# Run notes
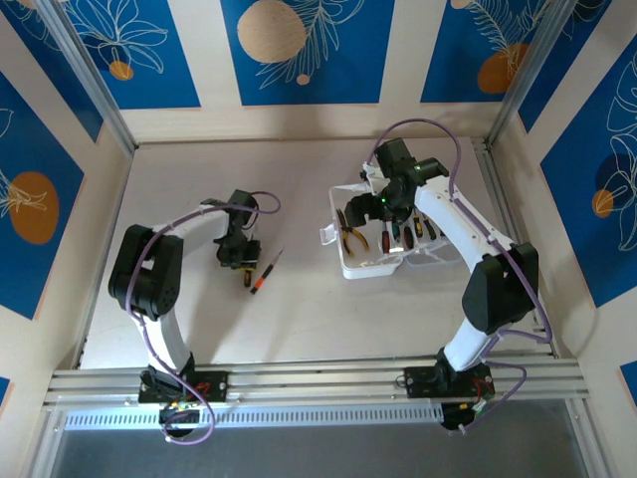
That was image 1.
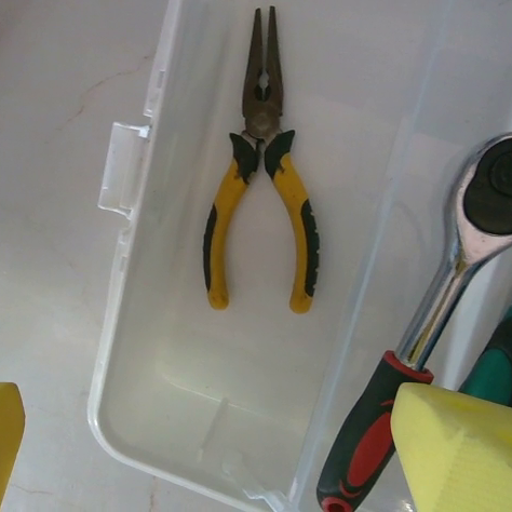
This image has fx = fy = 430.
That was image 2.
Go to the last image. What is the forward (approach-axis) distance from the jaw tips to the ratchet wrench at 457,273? 6 centimeters
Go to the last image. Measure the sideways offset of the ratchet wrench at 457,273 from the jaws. 8 centimeters to the right
